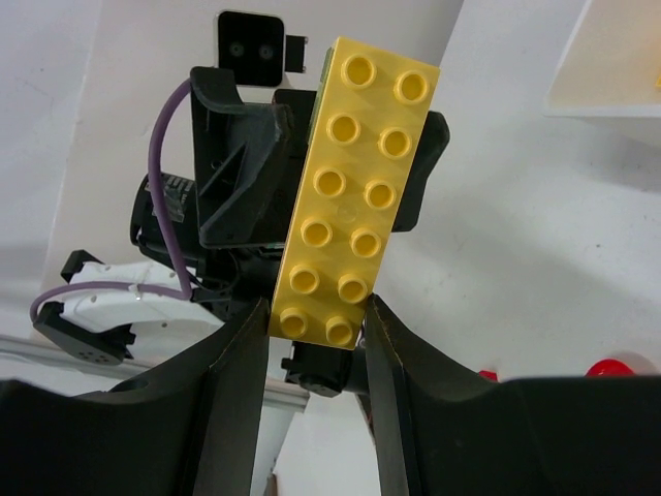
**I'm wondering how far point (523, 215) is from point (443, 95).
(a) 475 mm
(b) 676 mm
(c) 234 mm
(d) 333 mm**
d

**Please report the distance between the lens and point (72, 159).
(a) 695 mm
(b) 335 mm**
a

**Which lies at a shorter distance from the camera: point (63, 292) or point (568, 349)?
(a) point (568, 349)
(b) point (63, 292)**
a

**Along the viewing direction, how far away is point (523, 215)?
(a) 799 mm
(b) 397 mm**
b

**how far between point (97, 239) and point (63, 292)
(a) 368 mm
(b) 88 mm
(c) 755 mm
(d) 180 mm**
a

